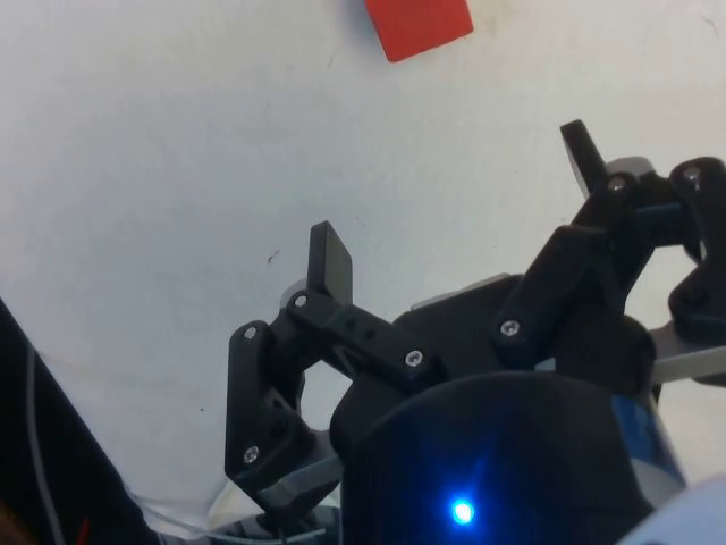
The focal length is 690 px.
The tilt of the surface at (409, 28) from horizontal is 5°.
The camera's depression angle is 49°.
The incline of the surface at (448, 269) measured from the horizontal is 0°.
